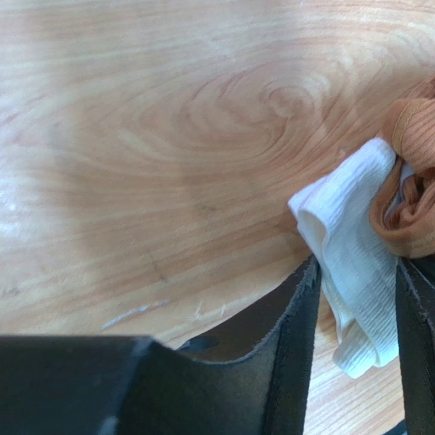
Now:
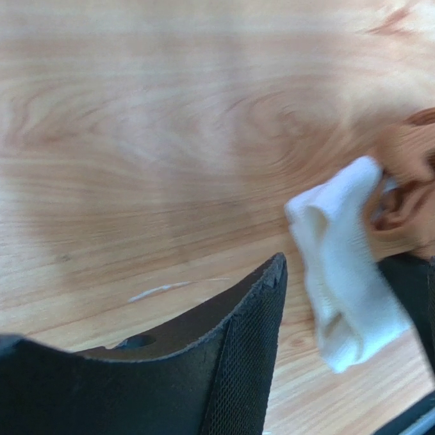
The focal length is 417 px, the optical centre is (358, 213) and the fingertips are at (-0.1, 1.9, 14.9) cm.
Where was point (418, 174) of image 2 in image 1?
out of view
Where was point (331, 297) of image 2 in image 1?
[343, 302]
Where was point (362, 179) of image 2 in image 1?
[369, 170]
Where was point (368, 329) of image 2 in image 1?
[382, 337]
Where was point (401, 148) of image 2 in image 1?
[414, 129]
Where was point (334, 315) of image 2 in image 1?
[349, 320]
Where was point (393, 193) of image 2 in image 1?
[412, 180]
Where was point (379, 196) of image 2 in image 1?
[396, 184]
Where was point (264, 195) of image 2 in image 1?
[251, 194]
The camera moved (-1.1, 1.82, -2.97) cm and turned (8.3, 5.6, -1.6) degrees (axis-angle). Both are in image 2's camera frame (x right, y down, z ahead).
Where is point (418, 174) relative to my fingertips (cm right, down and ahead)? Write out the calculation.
Same point in image 1: out of view, so can't triangulate
Depth ≈ 15.2 cm
Right of the camera = (x - centre x) × depth / focal length = (418 - 358) × 15.2 / 417 = 2.2 cm
Down from the camera = (y - centre y) × depth / focal length = (174 - 213) × 15.2 / 417 = -1.4 cm
From the fingertips = (right, down, depth) - fingertips = (2.2, -1.4, 15.2) - (-0.1, 1.9, 14.9) = (2.3, -3.3, 0.3) cm
Between the fingers? no
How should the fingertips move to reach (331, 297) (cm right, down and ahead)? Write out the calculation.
Same point in image 1: (343, 302)
Lens distortion: small
Without the rotation = (343, 302) rotated by (-8.3, -5.6, 1.6) degrees = (297, 368)
Parallax in y = 368 - 297 = 71 px
Pixels from centre = 368 - 213 = 155 px
Depth = (focal length × move down - pixels from centre × move ahead) / parallax = (417 × 1.82 - 155 × (-2.97)) / 71 = (758.94 - (-460.35)) / 71 = 1219.29 / 71 = 17.2 cm
Right of the camera = (x - centre x) × depth / focal length = (331 - 358) × 17.2 / 417 = -1.1 cm
Down from the camera = (y - centre y) × depth / focal length = (297 - 213) × 17.2 / 417 = 3.5 cm
From the fingertips = (right, down, depth) - fingertips = (-1.1, 3.5, 17.2) - (-0.1, 1.9, 14.9) = (-1.0, 1.6, 2.3) cm
Between the fingers? no
